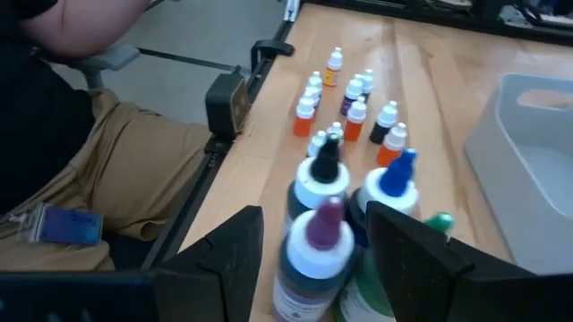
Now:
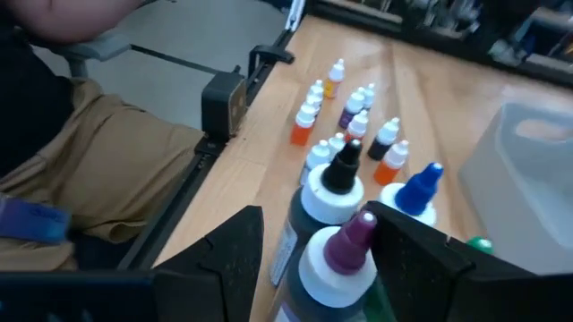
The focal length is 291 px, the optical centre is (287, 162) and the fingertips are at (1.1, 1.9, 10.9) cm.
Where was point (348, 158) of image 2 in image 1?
[331, 151]
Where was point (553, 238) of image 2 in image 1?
[552, 207]
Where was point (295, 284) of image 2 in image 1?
[284, 261]
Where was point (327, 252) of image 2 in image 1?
[307, 232]
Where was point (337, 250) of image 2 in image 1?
[315, 230]
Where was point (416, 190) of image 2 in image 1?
[396, 174]
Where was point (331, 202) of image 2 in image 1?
[319, 191]
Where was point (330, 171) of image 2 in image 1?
[317, 164]
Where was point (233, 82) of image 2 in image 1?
[233, 83]
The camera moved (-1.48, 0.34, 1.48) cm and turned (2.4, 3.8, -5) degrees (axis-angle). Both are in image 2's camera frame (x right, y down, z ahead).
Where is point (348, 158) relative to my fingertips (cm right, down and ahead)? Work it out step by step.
In image 1: (331, 151)
Lens distortion: small
With the camera's turn undone = (331, 151) rotated by (-2.4, -3.8, 5) degrees = (312, 166)
Disparity in x = 312 - 348 = -36 px
Pixels from centre = 312 - 287 = 25 px
Depth = (focal length * move right - pixels from centre * move ahead) / disparity = (291 * (-1.48) - 25 * 1.48) / (-36) = (-430.68 - 37) / (-36) = -467.68 / (-36) = 13.0 cm
Right of the camera = (x - centre x) * depth / focal length = (348 - 287) * 13.0 / 291 = 2.7 cm
Down from the camera = (y - centre y) * depth / focal length = (158 - 162) * 13.0 / 291 = -0.2 cm
From the fingertips = (right, down, depth) - fingertips = (2.7, -0.2, 13.0) - (1.1, 1.9, 10.9) = (1.6, -2.1, 2.1) cm
Between the fingers? no
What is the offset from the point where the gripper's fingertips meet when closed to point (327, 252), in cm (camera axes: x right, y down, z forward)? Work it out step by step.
In image 1: (307, 232)
Lens distortion: small
With the camera's turn undone = (307, 232) rotated by (-2.4, -3.8, 5) degrees = (281, 246)
Disparity in x = 281 - 327 = -46 px
Pixels from centre = 281 - 287 = -6 px
Depth = (focal length * move right - pixels from centre * move ahead) / disparity = (291 * (-1.48) - (-6) * 1.48) / (-46) = (-430.68 - (-8.88)) / (-46) = -421.8 / (-46) = 9.2 cm
Right of the camera = (x - centre x) * depth / focal length = (327 - 287) * 9.2 / 291 = 1.3 cm
Down from the camera = (y - centre y) * depth / focal length = (252 - 162) * 9.2 / 291 = 2.8 cm
From the fingertips = (right, down, depth) - fingertips = (1.3, 2.8, 9.2) - (1.1, 1.9, 10.9) = (0.2, 0.9, -1.7) cm
Between the fingers? yes
